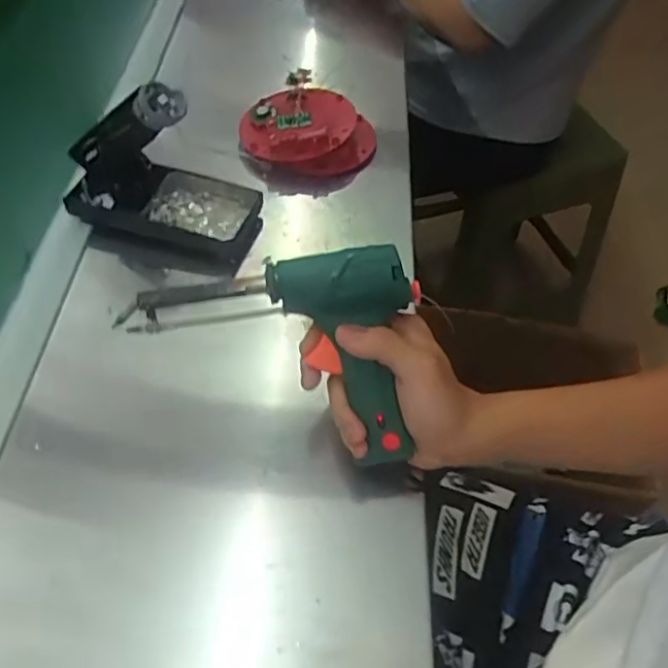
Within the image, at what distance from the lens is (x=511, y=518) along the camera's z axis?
1.849 ft

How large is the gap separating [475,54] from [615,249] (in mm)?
1037

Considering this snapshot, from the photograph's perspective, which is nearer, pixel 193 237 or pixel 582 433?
pixel 582 433

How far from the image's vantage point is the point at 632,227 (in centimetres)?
179.3

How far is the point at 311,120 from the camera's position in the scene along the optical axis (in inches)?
25.13

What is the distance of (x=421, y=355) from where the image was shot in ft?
1.313

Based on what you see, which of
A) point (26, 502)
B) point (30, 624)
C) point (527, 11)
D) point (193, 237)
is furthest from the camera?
point (527, 11)

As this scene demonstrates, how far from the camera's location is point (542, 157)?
3.557 feet

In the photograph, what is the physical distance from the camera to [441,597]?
53.2 cm

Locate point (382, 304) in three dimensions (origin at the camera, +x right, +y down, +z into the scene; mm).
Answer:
(31, -19, 397)

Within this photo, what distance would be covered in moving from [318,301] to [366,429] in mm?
89

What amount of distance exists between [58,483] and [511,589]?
368mm

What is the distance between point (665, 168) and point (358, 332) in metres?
1.695

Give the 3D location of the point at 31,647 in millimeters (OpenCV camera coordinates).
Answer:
(-185, 192, 383)

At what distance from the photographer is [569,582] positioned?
1.674 feet

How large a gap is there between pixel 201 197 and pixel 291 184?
0.327ft

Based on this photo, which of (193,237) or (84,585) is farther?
(193,237)

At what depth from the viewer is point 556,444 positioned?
42.8 centimetres

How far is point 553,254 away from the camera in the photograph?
4.167ft

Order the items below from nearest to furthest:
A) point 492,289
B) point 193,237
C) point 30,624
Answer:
point 30,624 → point 193,237 → point 492,289

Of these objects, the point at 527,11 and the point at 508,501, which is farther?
the point at 527,11

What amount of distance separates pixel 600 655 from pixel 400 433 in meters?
0.197

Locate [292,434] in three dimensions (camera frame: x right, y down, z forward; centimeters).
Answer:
(-3.3, 8.0, 49.6)
